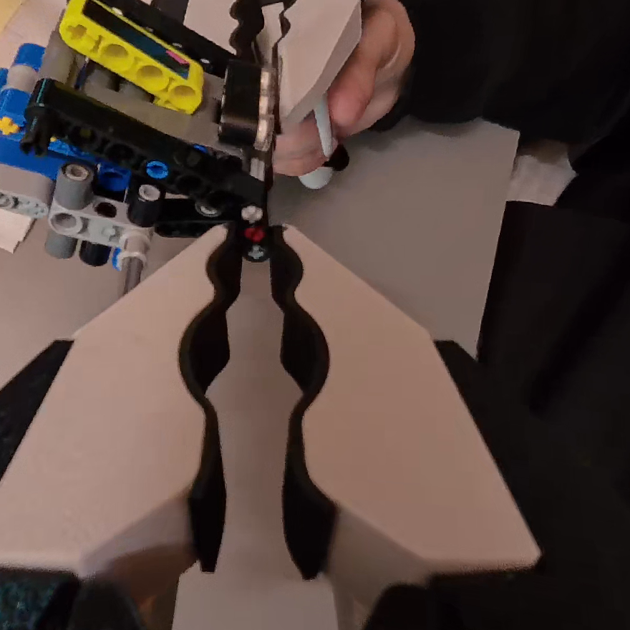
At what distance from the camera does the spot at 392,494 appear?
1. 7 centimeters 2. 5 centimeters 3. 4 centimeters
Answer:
1
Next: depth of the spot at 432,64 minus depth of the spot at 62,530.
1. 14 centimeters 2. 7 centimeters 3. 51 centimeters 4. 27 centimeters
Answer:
4
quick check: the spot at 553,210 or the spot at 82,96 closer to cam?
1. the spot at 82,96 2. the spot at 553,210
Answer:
1
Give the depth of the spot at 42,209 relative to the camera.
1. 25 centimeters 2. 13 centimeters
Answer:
2
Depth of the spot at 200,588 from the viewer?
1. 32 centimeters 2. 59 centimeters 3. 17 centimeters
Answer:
1
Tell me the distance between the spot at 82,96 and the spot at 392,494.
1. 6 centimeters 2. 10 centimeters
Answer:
2
